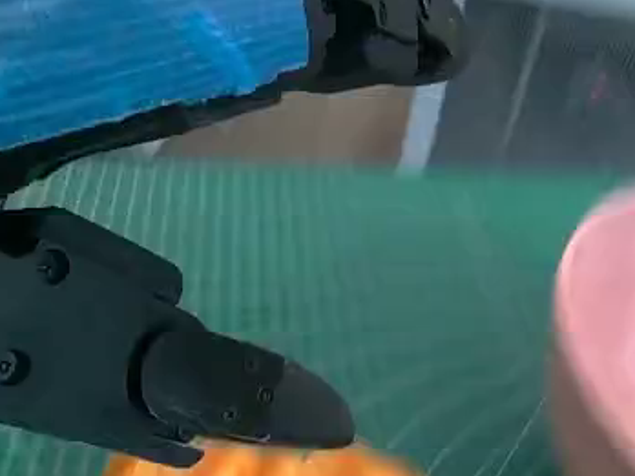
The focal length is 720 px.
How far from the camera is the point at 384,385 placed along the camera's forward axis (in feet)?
1.03

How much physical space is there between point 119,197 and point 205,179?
0.163 ft

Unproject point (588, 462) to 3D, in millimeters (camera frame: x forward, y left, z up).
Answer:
(210, -81, -67)

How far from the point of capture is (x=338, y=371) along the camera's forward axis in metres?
0.32

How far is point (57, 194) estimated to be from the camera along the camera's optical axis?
15.47 inches

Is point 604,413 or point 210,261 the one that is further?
point 210,261

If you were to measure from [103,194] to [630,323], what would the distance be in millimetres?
275

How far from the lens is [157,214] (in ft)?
1.28

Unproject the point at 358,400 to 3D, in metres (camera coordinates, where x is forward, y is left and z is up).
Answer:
(0.306, -0.018, -0.070)

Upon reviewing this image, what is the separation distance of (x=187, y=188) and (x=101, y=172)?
0.05 m

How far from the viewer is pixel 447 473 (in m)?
0.28

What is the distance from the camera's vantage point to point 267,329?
0.33 m

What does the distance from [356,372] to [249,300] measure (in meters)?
0.07

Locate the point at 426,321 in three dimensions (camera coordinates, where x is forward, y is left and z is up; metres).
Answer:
(0.346, -0.053, -0.041)

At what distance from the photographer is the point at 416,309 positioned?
0.35m

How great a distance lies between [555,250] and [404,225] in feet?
0.28

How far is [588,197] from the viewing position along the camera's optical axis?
0.44 m

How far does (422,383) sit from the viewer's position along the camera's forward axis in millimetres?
317

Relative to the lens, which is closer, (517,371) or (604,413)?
(604,413)

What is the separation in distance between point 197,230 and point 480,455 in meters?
0.18
